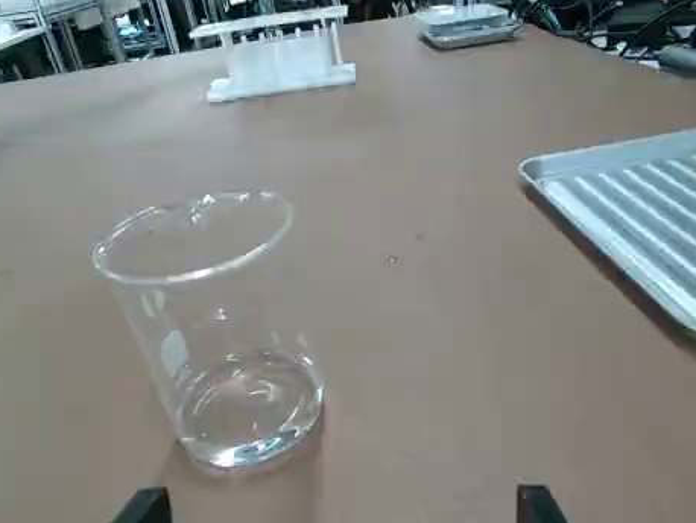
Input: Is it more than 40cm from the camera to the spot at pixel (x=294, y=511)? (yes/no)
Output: no
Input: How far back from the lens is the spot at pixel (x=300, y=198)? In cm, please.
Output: Around 51.3cm.
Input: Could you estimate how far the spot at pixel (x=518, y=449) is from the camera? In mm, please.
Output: 236mm.
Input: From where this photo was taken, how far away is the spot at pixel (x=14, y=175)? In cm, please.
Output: The camera is 71.2cm from the spot at pixel (x=14, y=175).
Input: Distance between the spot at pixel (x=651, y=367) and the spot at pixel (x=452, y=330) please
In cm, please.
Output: Just about 9.9cm.
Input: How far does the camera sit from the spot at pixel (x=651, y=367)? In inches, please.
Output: Estimated at 10.4in.
